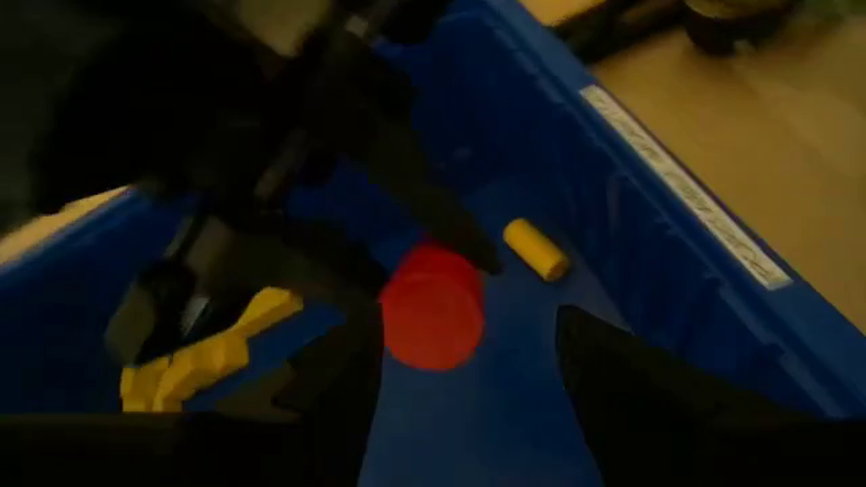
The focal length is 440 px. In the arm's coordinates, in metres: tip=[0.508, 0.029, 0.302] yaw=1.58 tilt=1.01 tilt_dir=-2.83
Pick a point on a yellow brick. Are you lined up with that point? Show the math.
Yellow brick: at (275, 303)
Spot straight below the gripper: (616, 464)
Gap right in the picture ≈ -0.303 m
Gap up in the picture ≈ 0.167 m
Picture right, in the arm's axes = (cos(yaw), sin(yaw)) = (cos(1.58), sin(1.58)) = (-0.009, 1.000)
Picture up, in the arm's axes = (-sin(yaw), cos(yaw)) = (-1.000, -0.009)
Move = gap right × picture right + gap up × picture up = -0.303 × (-0.009, 1.000) + 0.167 × (-1.000, -0.009) = (-0.164, -0.305) m
New position = tip + move = (0.508, 0.029) + (-0.164, -0.305) = (0.344, -0.276) m
Distance to move = √((-0.164)² + (-0.305)²) = 0.346 m
Lined up (within 0.02 m)? 0.346 ≥ 0.02, so no
